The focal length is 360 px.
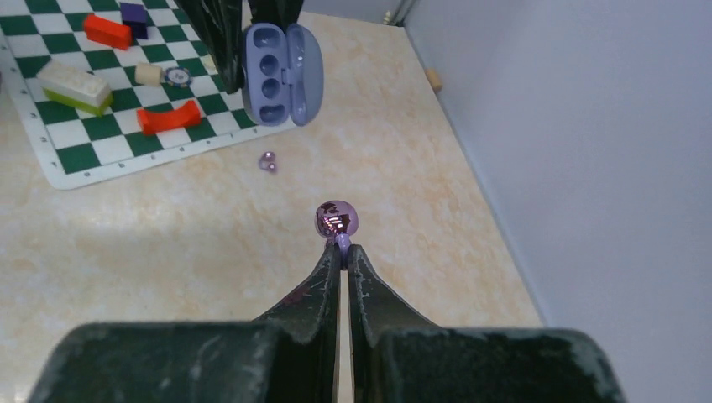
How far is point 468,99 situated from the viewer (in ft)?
2.448

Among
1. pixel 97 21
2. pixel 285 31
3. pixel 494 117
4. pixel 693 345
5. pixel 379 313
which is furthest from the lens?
pixel 494 117

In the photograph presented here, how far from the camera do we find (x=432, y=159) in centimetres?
68.7

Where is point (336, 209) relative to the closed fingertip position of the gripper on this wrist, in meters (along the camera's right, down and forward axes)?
(-0.004, -0.018, 0.000)

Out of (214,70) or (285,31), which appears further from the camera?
(214,70)

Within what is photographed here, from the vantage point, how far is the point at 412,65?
0.802 m

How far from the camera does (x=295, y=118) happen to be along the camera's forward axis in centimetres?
24.5

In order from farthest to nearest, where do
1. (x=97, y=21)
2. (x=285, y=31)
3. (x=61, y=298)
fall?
(x=97, y=21)
(x=61, y=298)
(x=285, y=31)

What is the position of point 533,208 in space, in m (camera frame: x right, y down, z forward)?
(0.313, 0.008, 0.638)

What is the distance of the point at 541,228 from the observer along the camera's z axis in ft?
2.062

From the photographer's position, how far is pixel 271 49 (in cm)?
22.4

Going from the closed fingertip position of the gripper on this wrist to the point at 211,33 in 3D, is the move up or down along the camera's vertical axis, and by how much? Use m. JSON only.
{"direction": "up", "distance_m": 0.129}

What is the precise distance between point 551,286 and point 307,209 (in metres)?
0.437

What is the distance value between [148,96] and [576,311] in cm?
73.5

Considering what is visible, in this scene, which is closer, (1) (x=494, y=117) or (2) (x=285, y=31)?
(2) (x=285, y=31)

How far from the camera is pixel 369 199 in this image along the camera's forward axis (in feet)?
1.916

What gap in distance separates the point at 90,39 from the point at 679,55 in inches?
30.93

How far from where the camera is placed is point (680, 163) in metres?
0.454

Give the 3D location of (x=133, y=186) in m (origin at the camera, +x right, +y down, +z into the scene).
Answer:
(-0.277, -0.021, 0.448)

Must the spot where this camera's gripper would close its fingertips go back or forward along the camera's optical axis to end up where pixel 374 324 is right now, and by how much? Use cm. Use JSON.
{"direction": "back", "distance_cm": 7.5}

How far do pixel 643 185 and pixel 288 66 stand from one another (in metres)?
0.511

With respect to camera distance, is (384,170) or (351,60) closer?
(384,170)

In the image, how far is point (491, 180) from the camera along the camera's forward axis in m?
0.711

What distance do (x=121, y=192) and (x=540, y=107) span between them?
641 mm

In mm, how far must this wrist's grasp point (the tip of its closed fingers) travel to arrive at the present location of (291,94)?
136

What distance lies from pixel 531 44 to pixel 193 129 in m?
0.564

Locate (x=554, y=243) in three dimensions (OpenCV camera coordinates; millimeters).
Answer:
(334, 66, 608)
